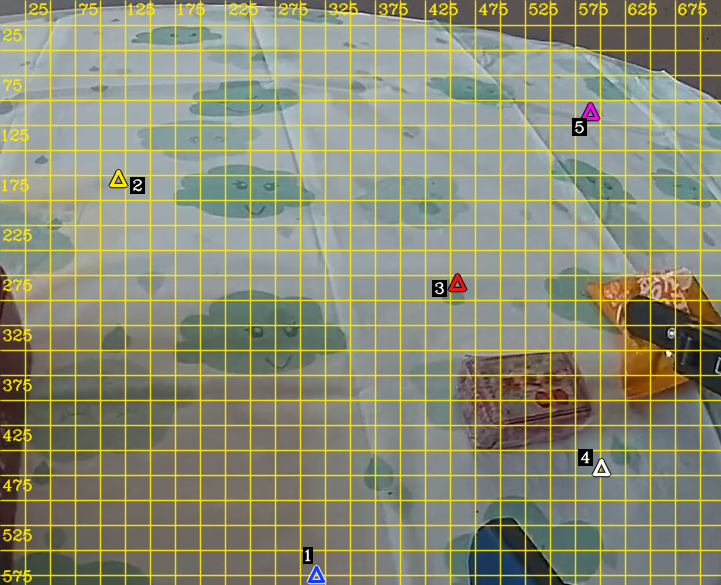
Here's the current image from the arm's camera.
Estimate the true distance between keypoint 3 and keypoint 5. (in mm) 289 millimeters
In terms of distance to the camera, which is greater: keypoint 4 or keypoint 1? keypoint 4
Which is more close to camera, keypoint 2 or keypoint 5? keypoint 2
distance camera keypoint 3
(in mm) 284 millimeters
